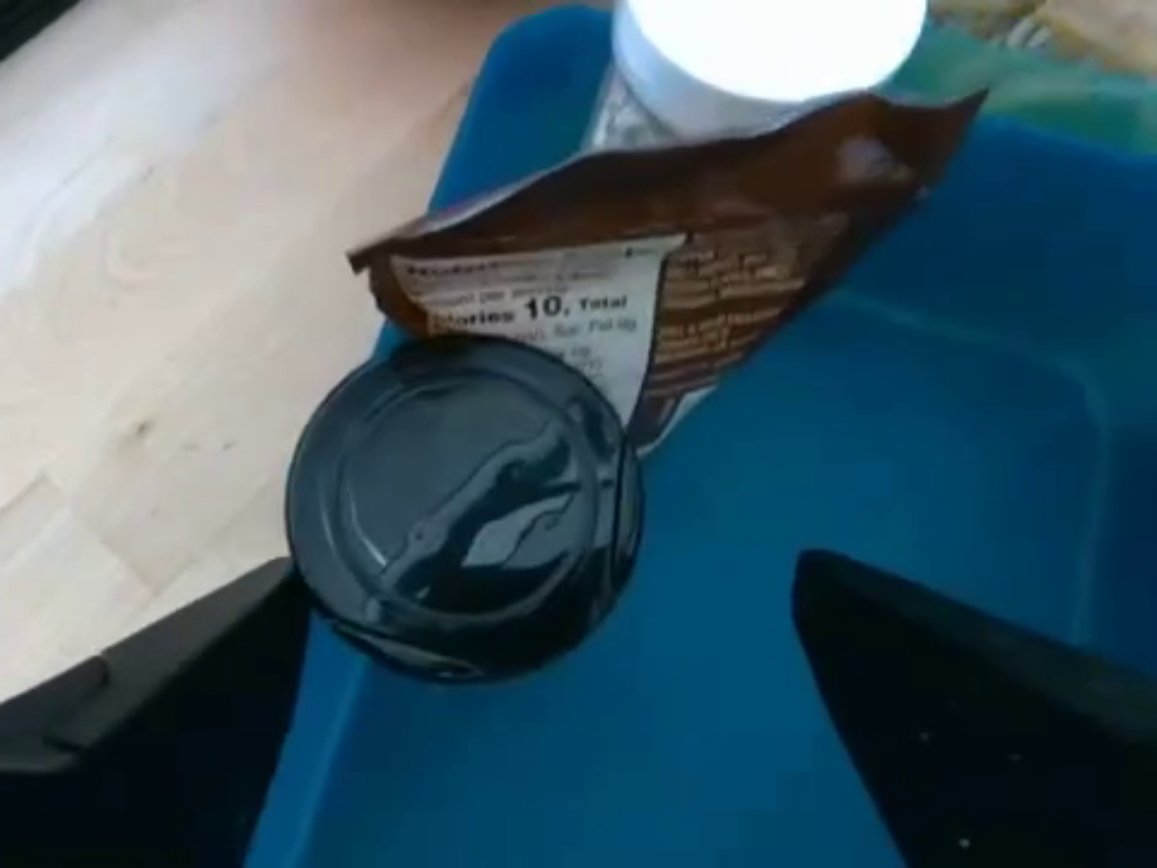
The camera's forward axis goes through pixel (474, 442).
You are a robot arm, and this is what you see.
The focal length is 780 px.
Could you estimate the x, y, z coordinates of the spice jar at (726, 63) relative to the camera? I'd like them in centimeters, and the axes are x right, y up, z backward.
(3.5, 5.2, -10.7)
